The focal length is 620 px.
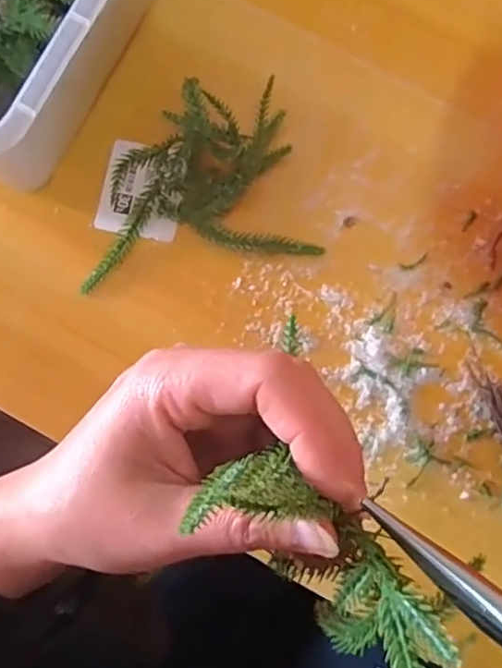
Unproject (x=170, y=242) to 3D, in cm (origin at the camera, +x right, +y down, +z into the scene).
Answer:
(-4.8, -5.5, 37.0)

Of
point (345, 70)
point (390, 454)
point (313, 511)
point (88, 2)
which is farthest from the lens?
point (345, 70)

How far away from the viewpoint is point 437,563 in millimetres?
160

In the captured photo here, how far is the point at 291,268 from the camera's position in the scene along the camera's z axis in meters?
0.366

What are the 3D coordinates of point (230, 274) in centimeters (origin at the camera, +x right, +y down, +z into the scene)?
(-1.2, -3.5, 36.5)

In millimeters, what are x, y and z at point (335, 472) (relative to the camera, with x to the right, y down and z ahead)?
(23, 38, 170)

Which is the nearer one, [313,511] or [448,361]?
[313,511]

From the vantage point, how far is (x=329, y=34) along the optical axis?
0.391 meters

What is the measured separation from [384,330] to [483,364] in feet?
0.201

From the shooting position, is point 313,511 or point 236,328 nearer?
point 313,511

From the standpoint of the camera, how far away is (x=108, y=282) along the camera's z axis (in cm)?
36.6

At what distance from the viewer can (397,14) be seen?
1.302 ft

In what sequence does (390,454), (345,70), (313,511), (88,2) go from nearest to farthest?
(313,511) < (88,2) < (390,454) < (345,70)

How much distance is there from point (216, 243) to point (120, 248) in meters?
0.057

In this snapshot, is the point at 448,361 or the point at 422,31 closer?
the point at 448,361

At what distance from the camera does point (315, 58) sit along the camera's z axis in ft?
1.269

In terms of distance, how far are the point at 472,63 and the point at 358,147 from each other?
0.096 m

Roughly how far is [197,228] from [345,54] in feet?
0.494

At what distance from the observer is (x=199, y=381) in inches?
6.93

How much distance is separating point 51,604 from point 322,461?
0.470 feet

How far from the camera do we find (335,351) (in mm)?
359

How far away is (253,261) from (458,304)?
12.4 cm

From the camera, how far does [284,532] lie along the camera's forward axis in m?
0.175
